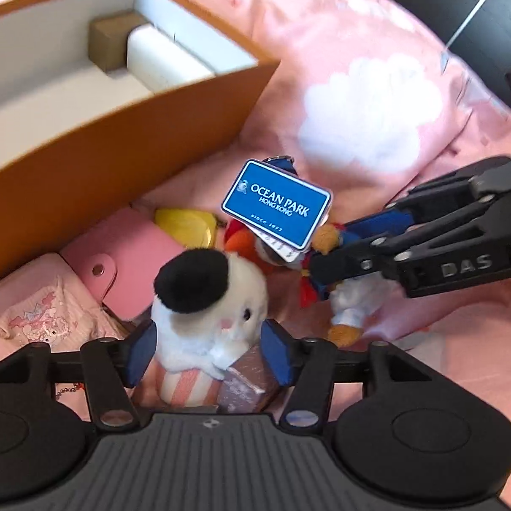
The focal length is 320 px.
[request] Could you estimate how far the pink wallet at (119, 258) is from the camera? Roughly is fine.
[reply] ~24 centimeters.
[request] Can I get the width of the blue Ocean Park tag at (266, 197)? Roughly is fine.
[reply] ~4 centimeters.
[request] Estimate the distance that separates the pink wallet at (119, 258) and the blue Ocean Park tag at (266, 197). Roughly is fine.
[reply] ~12 centimeters.
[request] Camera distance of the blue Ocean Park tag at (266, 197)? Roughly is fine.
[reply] ~18 centimeters.
